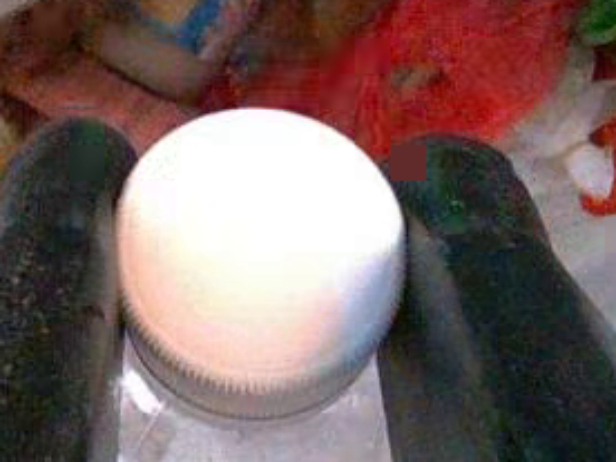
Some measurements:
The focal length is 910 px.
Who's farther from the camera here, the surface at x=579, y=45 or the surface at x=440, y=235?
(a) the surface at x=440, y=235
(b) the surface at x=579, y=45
(b)
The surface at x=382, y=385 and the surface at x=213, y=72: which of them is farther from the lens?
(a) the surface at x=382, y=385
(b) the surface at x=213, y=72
(b)
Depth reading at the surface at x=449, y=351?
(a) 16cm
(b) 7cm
(b)
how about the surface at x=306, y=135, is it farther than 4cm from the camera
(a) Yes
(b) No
(a)
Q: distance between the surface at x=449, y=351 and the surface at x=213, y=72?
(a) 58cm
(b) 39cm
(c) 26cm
(b)
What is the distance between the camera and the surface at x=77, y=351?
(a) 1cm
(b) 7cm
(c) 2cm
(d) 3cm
(b)
